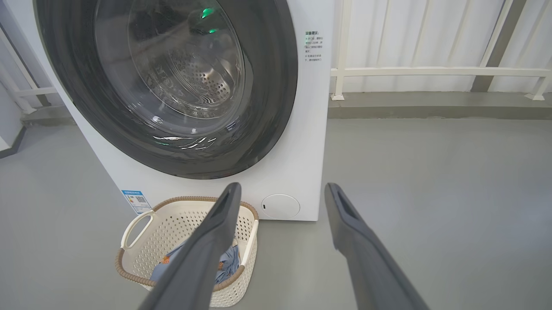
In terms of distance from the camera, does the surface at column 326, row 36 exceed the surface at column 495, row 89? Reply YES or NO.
NO
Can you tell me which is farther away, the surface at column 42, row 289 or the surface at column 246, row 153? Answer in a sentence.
In terms of distance to the camera, between the surface at column 42, row 289 and the surface at column 246, row 153 the larger belongs to the surface at column 42, row 289.
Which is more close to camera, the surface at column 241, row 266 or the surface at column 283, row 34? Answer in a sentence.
Looking at the surface at column 241, row 266 and the surface at column 283, row 34, the camera sits closer to the surface at column 283, row 34.
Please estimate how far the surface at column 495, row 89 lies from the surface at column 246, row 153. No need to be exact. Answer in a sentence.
The surface at column 246, row 153 lies at a distance from the surface at column 495, row 89 of about 62 in.
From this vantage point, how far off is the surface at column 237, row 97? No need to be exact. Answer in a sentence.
From the lens, the surface at column 237, row 97 is about 17 in away.
